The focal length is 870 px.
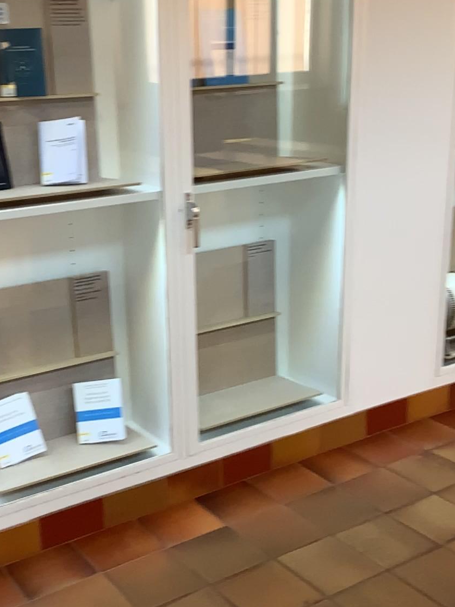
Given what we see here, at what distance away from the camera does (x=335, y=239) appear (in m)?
3.41

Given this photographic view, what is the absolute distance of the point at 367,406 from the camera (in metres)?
3.70

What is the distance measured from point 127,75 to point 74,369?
1082 mm

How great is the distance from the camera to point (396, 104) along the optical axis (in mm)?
3427

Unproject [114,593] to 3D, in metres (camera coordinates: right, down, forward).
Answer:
(-0.34, 0.89, 2.63)

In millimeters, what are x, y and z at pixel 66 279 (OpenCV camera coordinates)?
(-590, -88, 3140)

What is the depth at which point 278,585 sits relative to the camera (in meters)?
2.67

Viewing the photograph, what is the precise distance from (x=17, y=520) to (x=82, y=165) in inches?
48.1

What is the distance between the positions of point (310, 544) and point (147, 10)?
71.5 inches

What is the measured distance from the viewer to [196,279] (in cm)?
347

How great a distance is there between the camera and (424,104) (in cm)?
351

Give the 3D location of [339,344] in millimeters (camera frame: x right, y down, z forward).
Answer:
(448, 166, 3525)

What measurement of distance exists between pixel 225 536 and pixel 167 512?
26cm

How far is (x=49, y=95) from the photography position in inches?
115

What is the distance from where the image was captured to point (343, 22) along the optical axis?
3.19 m

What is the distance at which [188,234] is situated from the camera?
3023 mm

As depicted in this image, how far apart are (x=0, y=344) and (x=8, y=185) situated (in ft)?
1.94
